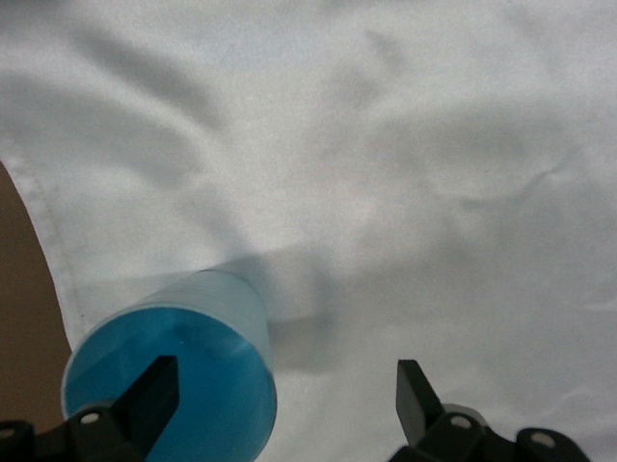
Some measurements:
Is it an upward or downward move in the gripper's image to point at the cloth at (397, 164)?
Answer:
Up
How far apart sideways are the gripper tips and the cloth, and in what direction?
Answer:
Right 2.2 inches
how much do i slide the jaws over and up or down so they're lined up on the blue cup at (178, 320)
Answer:
Left 2.6 inches / up 0.4 inches
Along the tool's pointing axis, how far past the tip is the blue cup?
Answer:
Approx. 1.9 inches
What is the depth gap between the gripper fingertips and the cloth, along the approach direction only?
Answer:
Approx. 1.8 inches
